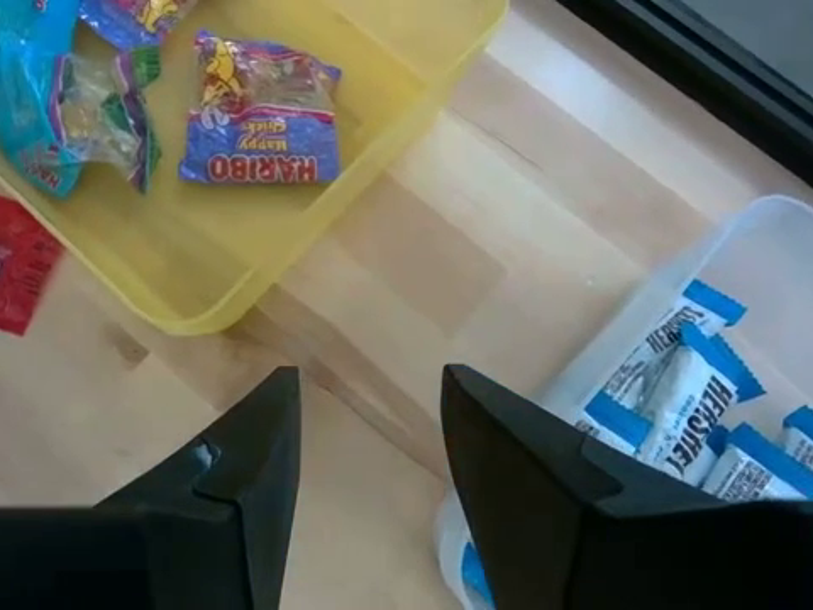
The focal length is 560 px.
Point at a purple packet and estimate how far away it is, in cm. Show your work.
Position in the image: (261, 138)
Edge pixels: (197, 106), (332, 122)
Size in the image = √((332 - 197)² + (122 - 106)²) = 136 px
Real size ≈ 6.1 cm
Depth = focal length × real size / size in the image = 560 × 6.1 / 136 = 25.1 cm
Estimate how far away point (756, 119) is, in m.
0.270
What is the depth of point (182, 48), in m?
0.264
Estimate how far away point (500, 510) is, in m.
0.083
